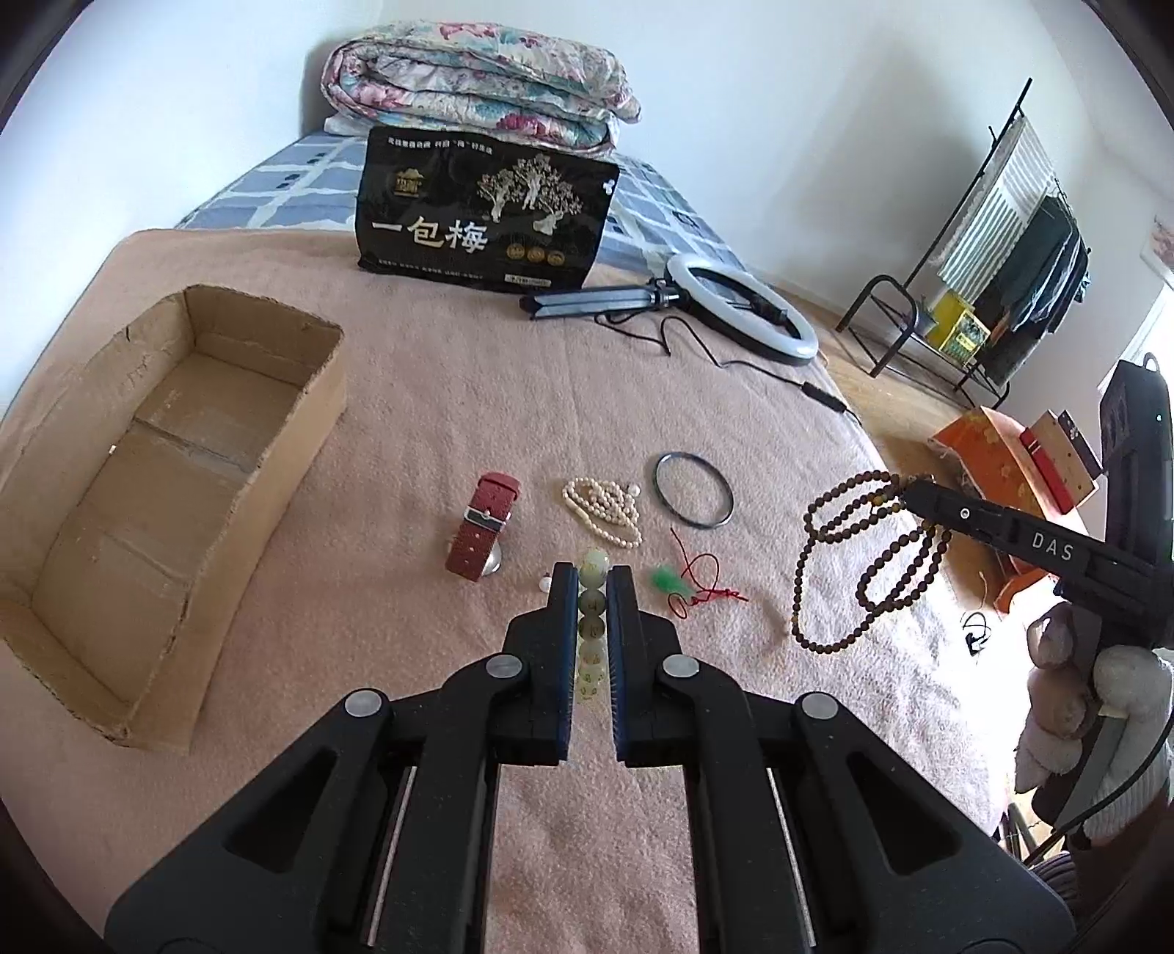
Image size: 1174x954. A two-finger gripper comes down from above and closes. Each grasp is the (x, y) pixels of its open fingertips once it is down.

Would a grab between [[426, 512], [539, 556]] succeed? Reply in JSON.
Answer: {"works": true}

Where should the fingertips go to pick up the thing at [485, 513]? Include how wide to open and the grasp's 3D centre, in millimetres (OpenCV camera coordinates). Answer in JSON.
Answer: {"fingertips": [[445, 520], [520, 548]], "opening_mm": 43, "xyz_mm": [-56, 38, 233]}

